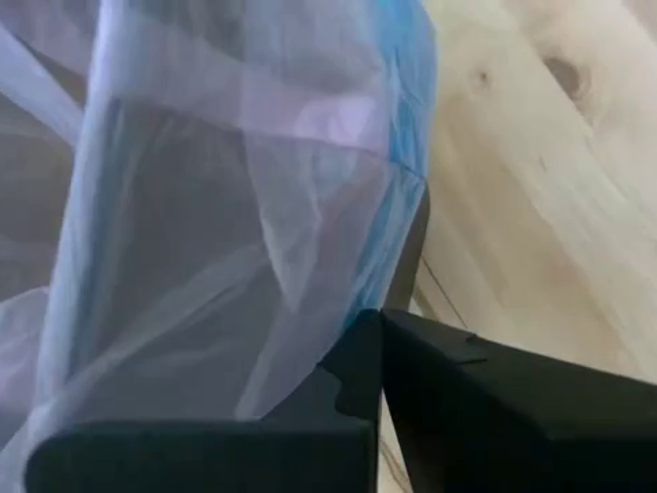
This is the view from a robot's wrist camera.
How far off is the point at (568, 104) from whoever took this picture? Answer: 238 millimeters
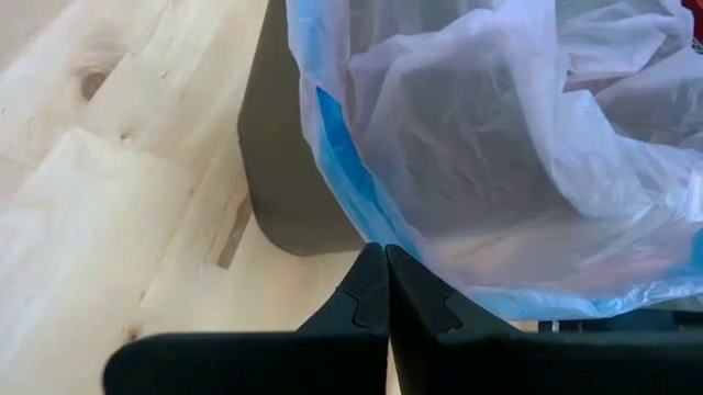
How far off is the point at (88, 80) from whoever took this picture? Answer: 248 millimeters
